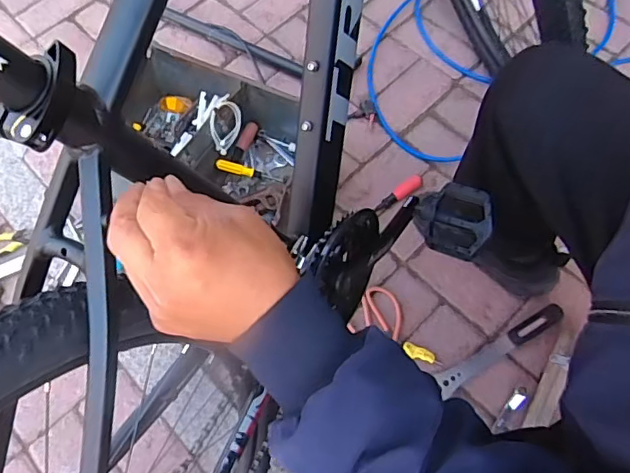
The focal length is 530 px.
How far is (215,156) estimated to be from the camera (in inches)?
38.75

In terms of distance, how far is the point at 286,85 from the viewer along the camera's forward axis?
1.154 metres

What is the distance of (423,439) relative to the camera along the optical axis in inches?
12.02

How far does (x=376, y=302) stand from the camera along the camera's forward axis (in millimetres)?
951

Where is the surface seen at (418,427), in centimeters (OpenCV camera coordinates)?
(5.9, 11.0, 30.8)

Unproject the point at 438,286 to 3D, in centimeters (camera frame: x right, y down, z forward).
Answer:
(22.3, 9.1, 96.5)

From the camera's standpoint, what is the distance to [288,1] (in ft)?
4.086

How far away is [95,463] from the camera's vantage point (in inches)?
15.09

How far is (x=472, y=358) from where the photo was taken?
3.001ft

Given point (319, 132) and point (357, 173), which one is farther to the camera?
point (357, 173)

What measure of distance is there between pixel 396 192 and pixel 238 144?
1.075 feet

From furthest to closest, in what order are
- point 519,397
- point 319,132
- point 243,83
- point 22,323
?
point 243,83, point 519,397, point 319,132, point 22,323

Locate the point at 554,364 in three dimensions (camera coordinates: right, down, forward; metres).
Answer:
(0.390, 0.209, 0.882)

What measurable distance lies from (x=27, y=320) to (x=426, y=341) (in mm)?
717

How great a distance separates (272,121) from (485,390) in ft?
2.095

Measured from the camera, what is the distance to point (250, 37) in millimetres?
1197

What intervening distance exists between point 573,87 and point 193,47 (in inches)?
34.38

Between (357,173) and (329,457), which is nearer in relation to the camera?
(329,457)

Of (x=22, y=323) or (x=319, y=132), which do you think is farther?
(x=319, y=132)

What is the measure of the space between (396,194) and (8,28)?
3.207 feet

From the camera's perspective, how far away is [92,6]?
124.2 centimetres

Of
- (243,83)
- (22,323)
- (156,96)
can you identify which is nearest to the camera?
(22,323)

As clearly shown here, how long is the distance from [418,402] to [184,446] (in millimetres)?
665
